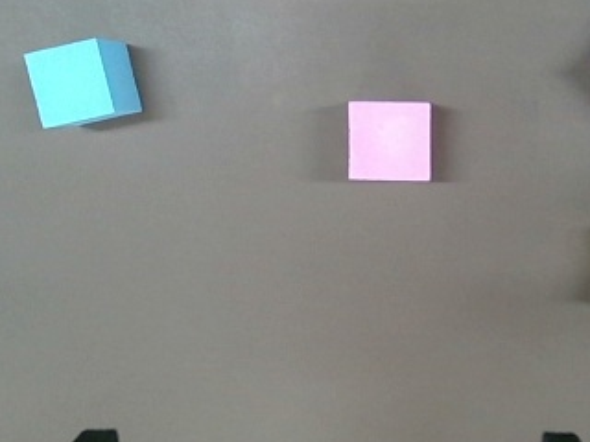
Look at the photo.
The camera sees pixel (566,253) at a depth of 0.593 m.
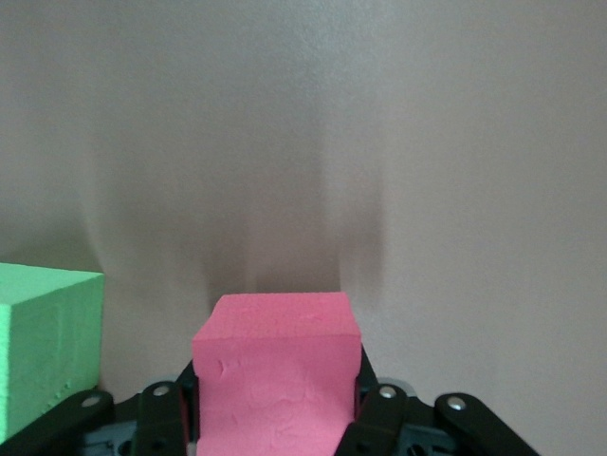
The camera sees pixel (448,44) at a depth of 0.183 m.
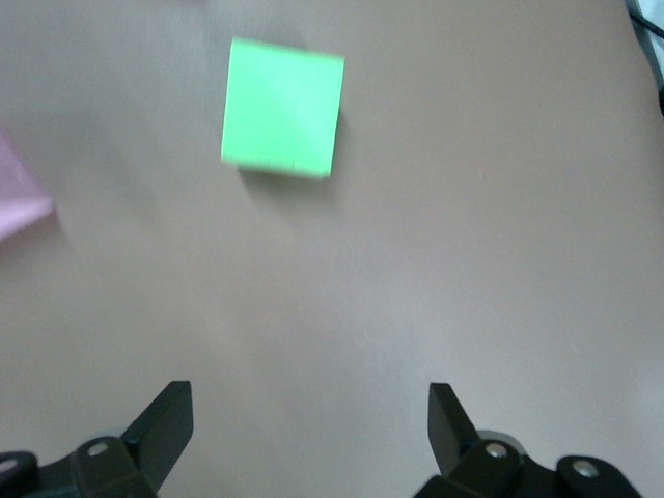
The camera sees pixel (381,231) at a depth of 0.296 m.
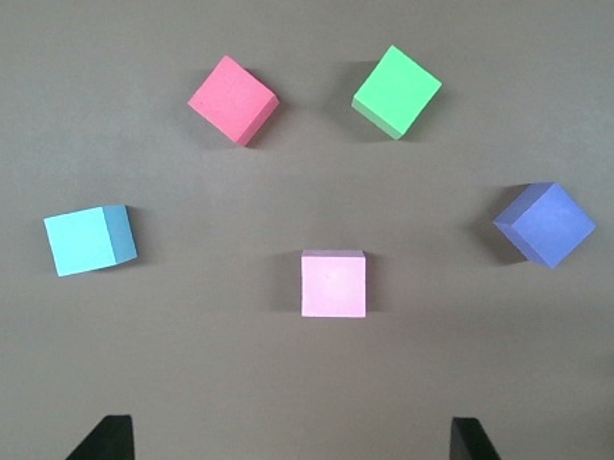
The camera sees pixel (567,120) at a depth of 0.562 m.
